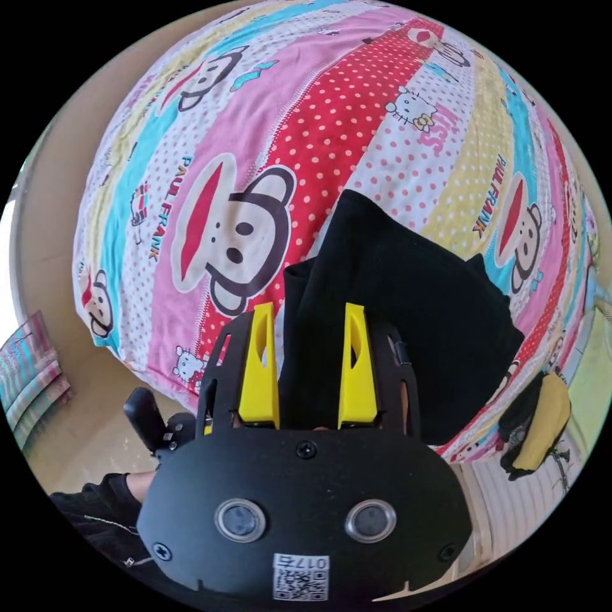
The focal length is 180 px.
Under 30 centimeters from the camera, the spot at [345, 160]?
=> Yes.
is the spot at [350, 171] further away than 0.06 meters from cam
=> Yes.
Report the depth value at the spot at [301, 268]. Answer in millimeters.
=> 164
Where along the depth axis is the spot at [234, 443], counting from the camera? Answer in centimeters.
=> 4.4
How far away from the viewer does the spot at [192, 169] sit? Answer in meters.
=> 0.149
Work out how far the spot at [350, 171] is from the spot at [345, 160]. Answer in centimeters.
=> 1.2
